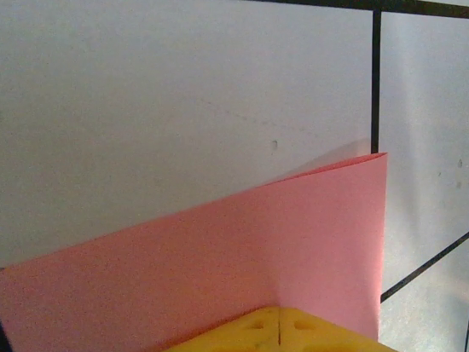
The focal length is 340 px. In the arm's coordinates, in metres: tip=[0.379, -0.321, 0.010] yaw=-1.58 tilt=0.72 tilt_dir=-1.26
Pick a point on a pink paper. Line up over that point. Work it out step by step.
Pink paper: pixel (86, 309)
Spot straight below the gripper: (273, 323)
Gap right in the picture ≈ -0.045 m
Gap up in the picture ≈ 0.022 m
Picture right, in the arm's axes = (cos(yaw), sin(yaw)) = (cos(-1.58), sin(-1.58)) = (-0.009, -1.000)
Picture up, in the arm's axes = (-sin(yaw), cos(yaw)) = (1.000, -0.009)
Move = gap right · picture right + gap up · picture up = -0.045 · (-0.009, -1.000) + 0.022 · (1.000, -0.009) = (0.022, 0.045) m
Target = tip + move = (0.379, -0.321) + (0.022, 0.045) = (0.401, -0.276) m
Length of the move = √(0.022² + 0.045²) = 0.050 m
Lined up to begin with (within 0.02 m)? 0.050 ≥ 0.02, so no
